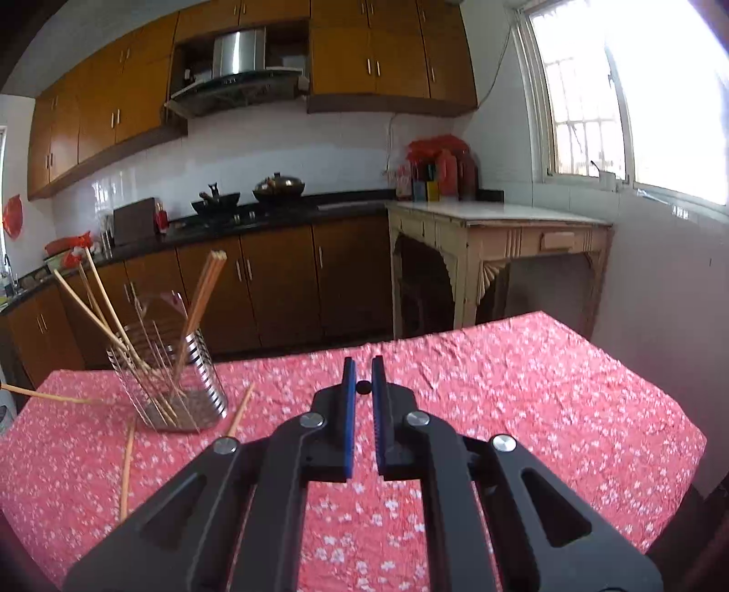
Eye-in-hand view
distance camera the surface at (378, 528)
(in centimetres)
18.2 cm
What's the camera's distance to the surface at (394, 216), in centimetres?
126.8 cm
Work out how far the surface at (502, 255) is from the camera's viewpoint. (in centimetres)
71.9 cm
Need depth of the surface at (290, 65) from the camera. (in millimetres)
1402 mm
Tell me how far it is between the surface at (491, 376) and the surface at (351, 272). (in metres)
1.155 m
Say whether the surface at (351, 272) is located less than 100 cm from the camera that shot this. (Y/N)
N
